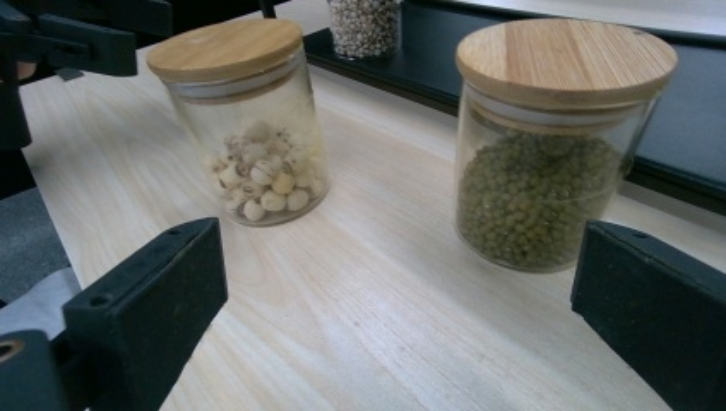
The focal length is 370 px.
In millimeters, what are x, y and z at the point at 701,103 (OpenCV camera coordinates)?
(186, -56, 204)

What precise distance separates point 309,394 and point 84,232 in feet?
0.50

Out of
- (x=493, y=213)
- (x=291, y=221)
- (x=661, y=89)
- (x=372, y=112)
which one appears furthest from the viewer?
(x=372, y=112)

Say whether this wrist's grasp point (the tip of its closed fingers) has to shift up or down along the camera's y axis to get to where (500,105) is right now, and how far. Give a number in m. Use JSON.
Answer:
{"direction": "up", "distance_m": 0.034}

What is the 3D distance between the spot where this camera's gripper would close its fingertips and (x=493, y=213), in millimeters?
39

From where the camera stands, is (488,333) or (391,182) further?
(391,182)

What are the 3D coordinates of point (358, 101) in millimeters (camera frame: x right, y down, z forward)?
(-3, -74, 266)

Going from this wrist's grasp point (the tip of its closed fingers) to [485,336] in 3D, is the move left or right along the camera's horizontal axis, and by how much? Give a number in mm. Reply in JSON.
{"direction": "right", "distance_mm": 31}

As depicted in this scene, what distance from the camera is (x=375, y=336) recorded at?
12.5cm

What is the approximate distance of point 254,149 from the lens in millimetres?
151

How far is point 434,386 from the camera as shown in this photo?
11.1 centimetres

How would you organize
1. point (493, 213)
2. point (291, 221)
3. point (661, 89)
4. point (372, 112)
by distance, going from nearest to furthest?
point (661, 89) → point (493, 213) → point (291, 221) → point (372, 112)

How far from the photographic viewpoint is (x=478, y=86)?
4.03 inches

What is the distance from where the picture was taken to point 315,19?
50.8 centimetres

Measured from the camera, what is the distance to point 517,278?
13.8 cm

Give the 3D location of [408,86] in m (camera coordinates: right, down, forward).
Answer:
(0.032, -0.083, 0.259)

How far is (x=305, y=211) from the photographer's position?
0.18 metres

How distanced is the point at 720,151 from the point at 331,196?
18.3 centimetres

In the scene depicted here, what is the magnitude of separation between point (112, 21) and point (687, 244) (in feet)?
1.13

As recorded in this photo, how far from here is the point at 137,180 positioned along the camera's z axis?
218 millimetres

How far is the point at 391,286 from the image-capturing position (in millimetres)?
140

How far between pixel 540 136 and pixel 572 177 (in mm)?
18

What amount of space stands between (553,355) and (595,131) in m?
0.07

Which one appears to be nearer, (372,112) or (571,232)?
(571,232)

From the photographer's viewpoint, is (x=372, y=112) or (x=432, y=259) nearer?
(x=432, y=259)

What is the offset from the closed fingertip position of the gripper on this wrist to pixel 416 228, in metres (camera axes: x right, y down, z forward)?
(0.015, 0.003, 0.051)

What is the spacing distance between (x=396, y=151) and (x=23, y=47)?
0.20m
